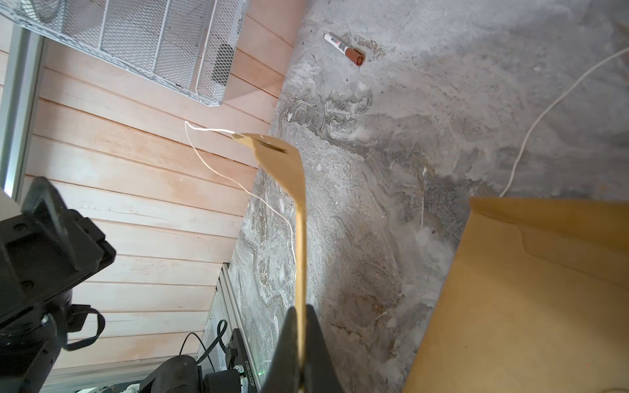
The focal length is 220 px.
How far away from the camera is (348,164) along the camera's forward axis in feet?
0.93

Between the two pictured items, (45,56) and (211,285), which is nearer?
(45,56)

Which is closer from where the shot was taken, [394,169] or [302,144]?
[394,169]

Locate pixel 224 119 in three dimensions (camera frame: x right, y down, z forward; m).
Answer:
(-0.188, -0.170, 0.537)

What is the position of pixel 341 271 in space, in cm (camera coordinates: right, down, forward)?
(4.6, 8.4, 25.4)

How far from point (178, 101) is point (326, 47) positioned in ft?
1.10

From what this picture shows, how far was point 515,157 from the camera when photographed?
0.478 feet

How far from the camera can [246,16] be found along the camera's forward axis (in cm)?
49.7

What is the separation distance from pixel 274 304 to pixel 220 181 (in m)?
0.34

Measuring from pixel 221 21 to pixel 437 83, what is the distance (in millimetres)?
410

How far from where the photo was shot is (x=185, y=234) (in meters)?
0.58

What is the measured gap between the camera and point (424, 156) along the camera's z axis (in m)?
0.20

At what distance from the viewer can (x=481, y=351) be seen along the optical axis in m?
0.14

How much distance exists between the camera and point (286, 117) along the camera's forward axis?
0.48 meters

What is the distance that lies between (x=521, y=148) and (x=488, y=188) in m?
0.03

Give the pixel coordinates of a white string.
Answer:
(218, 130)

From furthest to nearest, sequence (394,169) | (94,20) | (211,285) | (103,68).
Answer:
(211,285)
(103,68)
(94,20)
(394,169)

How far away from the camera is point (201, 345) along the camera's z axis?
26.16 inches
